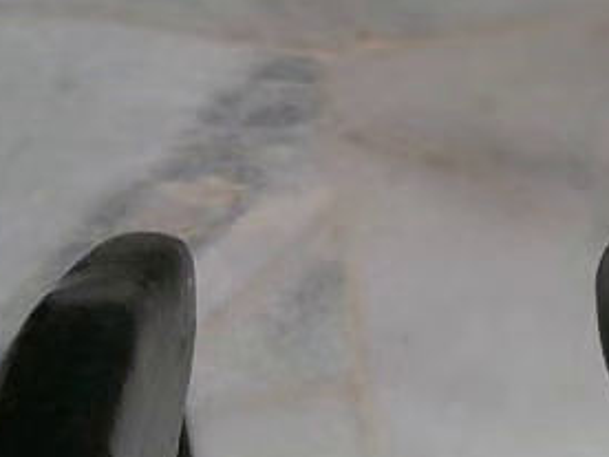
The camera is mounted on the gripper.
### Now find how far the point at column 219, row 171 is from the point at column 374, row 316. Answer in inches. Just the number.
6.6

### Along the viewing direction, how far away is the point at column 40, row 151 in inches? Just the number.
27.6

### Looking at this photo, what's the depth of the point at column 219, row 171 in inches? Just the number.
27.9

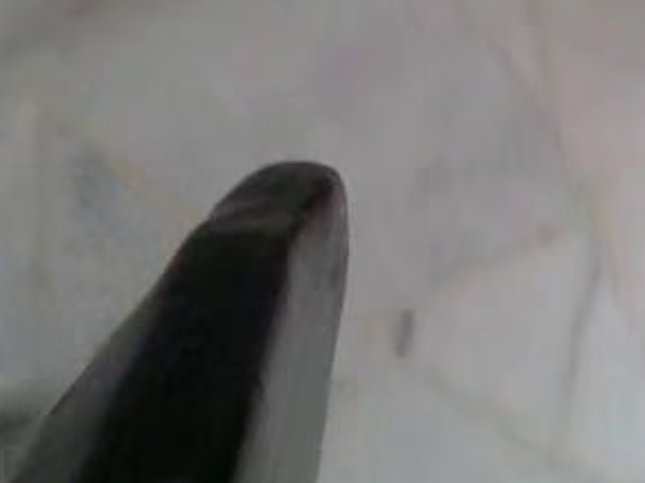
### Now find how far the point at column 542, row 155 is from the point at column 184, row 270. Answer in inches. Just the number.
26.7

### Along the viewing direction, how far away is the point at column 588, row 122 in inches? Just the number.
28.5

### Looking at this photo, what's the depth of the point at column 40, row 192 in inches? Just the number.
28.4

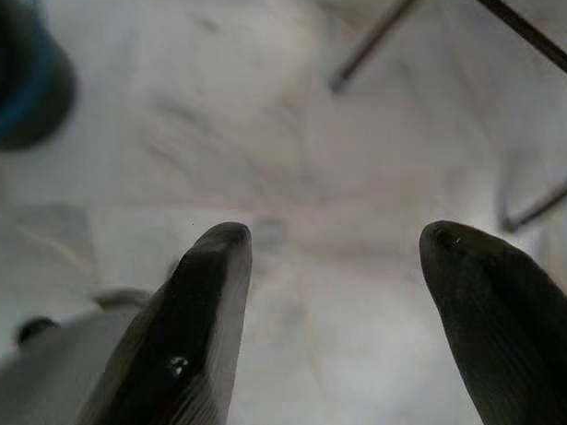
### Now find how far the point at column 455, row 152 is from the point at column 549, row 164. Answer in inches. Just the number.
9.3

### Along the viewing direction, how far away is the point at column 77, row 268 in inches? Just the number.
25.9

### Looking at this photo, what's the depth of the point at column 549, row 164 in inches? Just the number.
34.9

